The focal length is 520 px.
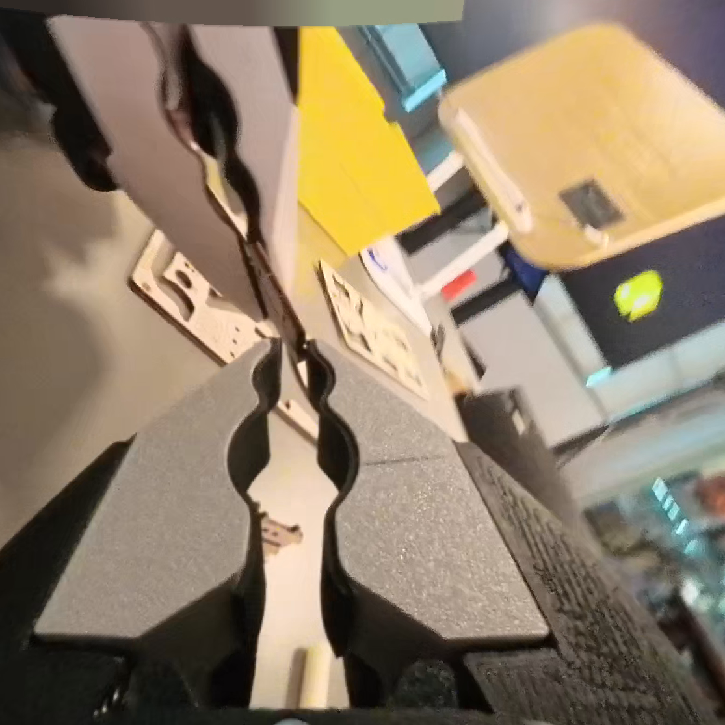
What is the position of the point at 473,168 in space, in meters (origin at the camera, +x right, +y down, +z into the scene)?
(0.126, -0.231, 0.669)

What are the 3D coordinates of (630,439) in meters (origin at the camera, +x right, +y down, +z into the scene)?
(2.432, 0.737, 5.213)

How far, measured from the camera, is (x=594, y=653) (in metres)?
0.065

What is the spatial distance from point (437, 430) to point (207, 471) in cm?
4.4

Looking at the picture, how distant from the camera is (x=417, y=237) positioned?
74.41 inches

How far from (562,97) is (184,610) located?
0.762 meters

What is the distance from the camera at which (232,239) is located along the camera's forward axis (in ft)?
0.508

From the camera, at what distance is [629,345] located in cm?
227.1

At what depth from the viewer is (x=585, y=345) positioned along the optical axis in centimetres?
454.8

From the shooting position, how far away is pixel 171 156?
0.492 feet

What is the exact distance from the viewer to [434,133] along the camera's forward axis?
2.991 metres

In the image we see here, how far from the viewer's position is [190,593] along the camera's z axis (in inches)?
2.56

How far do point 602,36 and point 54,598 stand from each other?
0.858 metres

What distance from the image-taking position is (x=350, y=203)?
1.712 feet

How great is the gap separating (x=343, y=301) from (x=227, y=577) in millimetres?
406

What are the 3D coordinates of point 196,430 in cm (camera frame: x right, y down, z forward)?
(-3.2, 1.3, 9.6)
